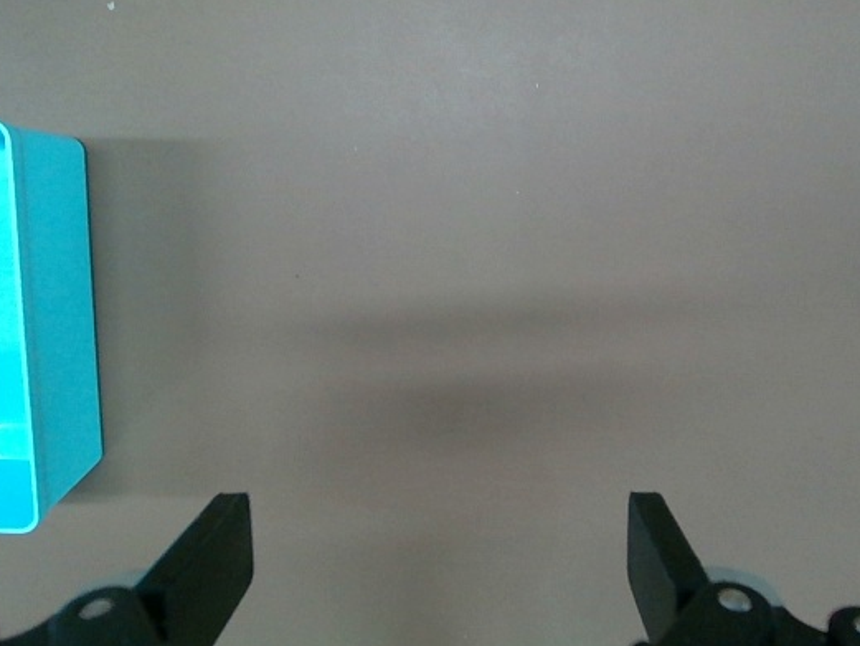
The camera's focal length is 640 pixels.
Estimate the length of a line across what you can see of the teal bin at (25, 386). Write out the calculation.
Actual size ≈ 30.9 cm
Edges: (25, 131), (25, 531)
Apparent size = 531 - 131 = 400 px
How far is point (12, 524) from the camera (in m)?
0.495
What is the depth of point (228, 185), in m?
0.563
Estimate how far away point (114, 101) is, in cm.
55.2
